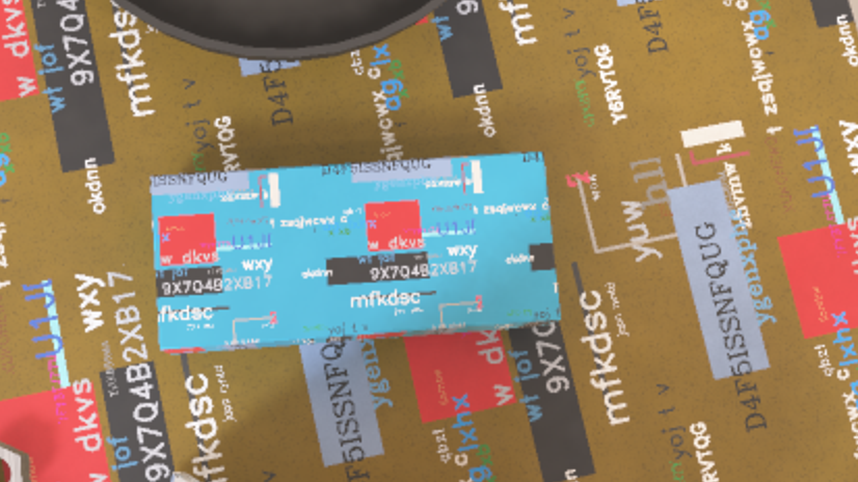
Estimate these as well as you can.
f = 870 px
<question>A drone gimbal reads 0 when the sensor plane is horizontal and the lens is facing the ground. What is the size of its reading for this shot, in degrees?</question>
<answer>14</answer>
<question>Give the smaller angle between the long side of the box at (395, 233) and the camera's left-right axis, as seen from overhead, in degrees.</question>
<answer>5</answer>
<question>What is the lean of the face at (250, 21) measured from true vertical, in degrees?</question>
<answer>54</answer>
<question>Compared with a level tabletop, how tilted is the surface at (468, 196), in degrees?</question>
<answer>0</answer>
